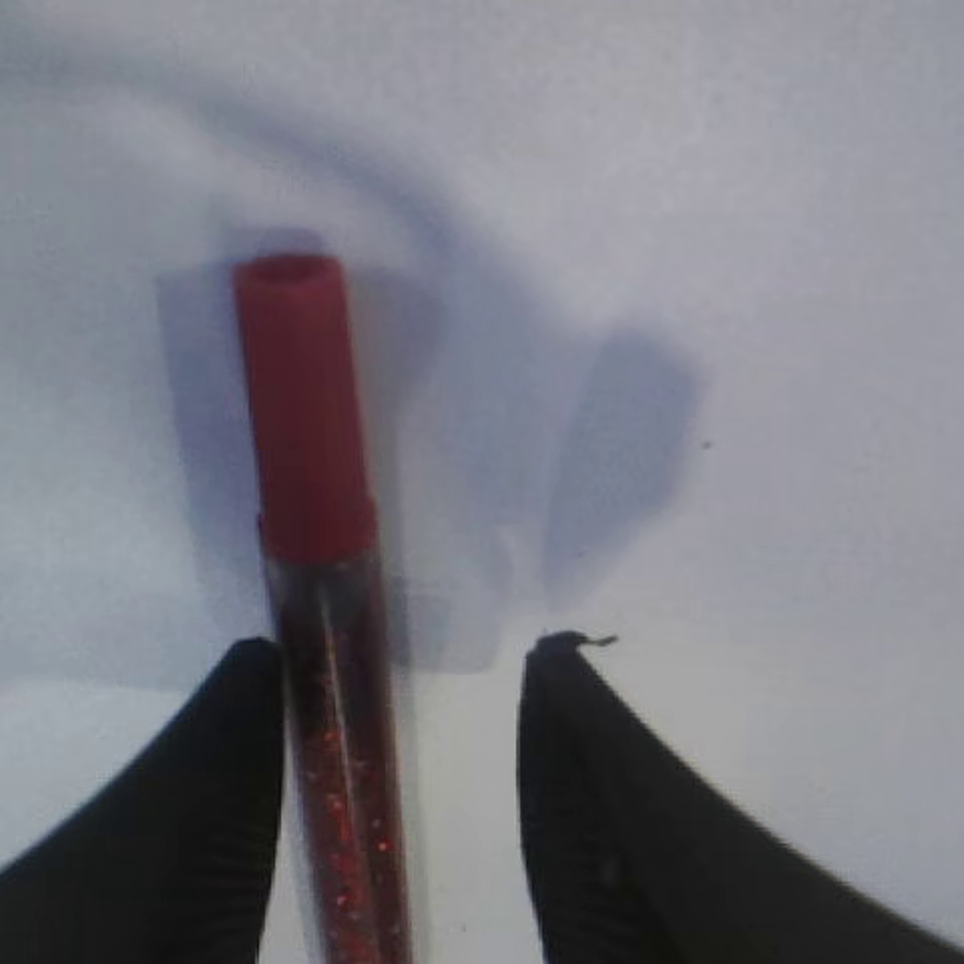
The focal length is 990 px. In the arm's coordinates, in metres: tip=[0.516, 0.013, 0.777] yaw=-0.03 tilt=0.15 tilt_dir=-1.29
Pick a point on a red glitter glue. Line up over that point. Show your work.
Red glitter glue: at (316, 601)
Going straight down, the gripper lands at: (403, 686)
Gap right in the picture: about -0.010 m
Gap up in the picture: about 0.016 m
Picture right, in the arm's axes = (cos(yaw), sin(yaw)) = (cos(-0.03), sin(-0.03)) = (1.000, -0.030)
Picture up, in the arm's axes = (-sin(yaw), cos(yaw)) = (0.030, 1.000)
Move = gap right * picture right + gap up * picture up = -0.010 * (1.000, -0.030) + 0.016 * (0.030, 1.000) = (-0.010, 0.016) m
Target = tip + move = (0.516, 0.013) + (-0.010, 0.016) = (0.506, 0.029) m
Distance to move = sqrt((-0.010)^2 + 0.016^2) = 0.019 m
Already lined up (within 0.02 m)? 0.019 < 0.02, so yes
